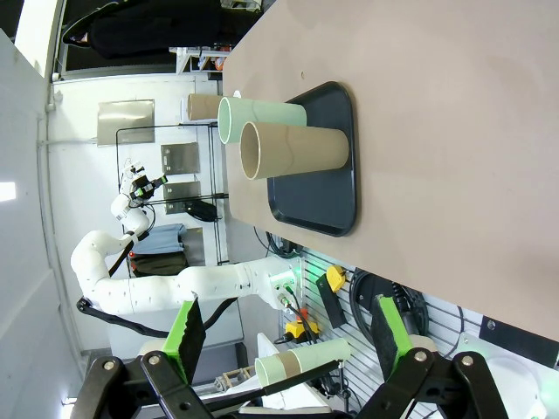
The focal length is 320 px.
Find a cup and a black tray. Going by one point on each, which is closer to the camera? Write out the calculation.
Cup: at (276, 150), depth ≈ 42.8 cm
Black tray: at (317, 201), depth ≈ 60.1 cm
Depths: 42.8 < 60.1
Closer to the camera: cup
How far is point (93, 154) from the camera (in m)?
3.696
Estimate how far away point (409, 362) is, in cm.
8.8
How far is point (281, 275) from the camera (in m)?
1.000
